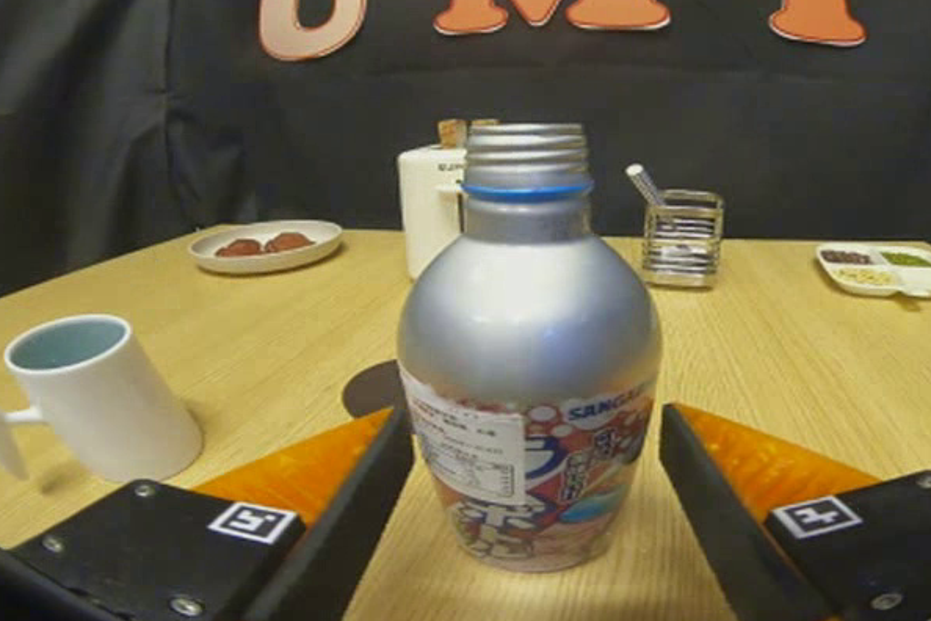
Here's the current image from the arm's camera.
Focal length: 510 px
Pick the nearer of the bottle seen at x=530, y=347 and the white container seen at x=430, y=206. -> The bottle
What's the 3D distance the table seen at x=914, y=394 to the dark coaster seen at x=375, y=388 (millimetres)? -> 361 millimetres
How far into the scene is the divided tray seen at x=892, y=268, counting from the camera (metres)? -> 0.479 metres
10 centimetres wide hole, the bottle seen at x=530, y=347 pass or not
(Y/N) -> Y
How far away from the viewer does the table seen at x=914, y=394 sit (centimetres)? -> 25.8 centimetres
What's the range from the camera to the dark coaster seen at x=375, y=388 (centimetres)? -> 30.1 centimetres
